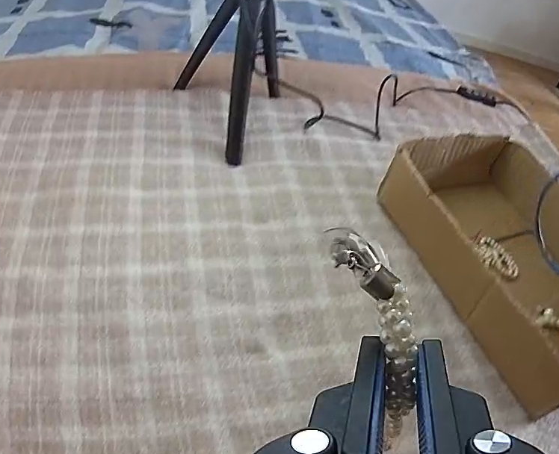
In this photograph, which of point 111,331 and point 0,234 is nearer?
point 111,331

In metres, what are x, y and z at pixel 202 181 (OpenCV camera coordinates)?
(-0.069, -0.040, 0.404)

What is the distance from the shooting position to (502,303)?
0.964 ft

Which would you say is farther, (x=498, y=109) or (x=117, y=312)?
(x=498, y=109)

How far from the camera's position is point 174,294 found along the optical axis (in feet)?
1.043

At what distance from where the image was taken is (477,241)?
40.5 centimetres

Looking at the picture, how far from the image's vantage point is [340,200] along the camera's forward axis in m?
0.417

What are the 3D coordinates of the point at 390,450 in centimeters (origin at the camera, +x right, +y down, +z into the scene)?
(6.4, 14.3, 26.3)

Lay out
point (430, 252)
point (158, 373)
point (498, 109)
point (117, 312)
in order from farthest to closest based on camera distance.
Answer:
point (498, 109) → point (430, 252) → point (117, 312) → point (158, 373)

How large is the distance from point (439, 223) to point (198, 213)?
0.193 metres

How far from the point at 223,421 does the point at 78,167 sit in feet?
0.825

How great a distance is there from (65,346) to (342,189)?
280mm

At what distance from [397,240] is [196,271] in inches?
6.95

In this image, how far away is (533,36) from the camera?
1.798m

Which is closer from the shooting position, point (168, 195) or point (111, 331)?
point (111, 331)

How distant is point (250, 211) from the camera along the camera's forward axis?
0.388 metres

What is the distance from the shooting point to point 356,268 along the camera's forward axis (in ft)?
0.429

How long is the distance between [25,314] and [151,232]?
11.9 cm

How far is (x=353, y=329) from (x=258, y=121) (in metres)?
0.254

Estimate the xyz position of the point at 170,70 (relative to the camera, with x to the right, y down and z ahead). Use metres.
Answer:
(-0.137, -0.182, 0.518)

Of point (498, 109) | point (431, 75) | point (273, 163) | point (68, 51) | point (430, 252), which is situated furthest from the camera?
point (431, 75)

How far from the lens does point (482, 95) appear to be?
642mm

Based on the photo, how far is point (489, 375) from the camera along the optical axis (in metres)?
0.309
